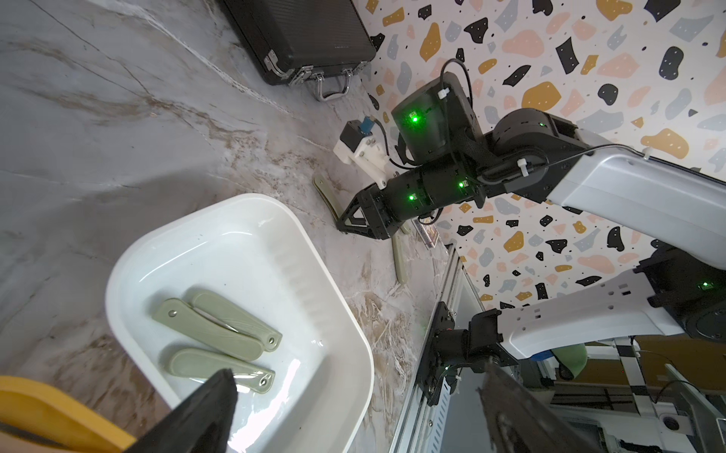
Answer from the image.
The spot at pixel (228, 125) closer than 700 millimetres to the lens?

Yes.

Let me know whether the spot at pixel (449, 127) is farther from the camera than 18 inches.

No.

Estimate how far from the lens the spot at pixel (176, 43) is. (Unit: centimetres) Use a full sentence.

From where the picture was taken, the spot at pixel (176, 43) is about 28.8 centimetres away.

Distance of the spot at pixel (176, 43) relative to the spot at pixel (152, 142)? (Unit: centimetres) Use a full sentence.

Between the spot at pixel (152, 142) and the spot at pixel (176, 43), the distance is 12.7 centimetres.

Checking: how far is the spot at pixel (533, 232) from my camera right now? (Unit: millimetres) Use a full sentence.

The spot at pixel (533, 232) lies at roughly 633 millimetres from the camera.

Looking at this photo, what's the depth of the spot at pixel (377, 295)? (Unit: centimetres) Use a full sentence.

The camera is separated from the spot at pixel (377, 295) by 43.7 centimetres.

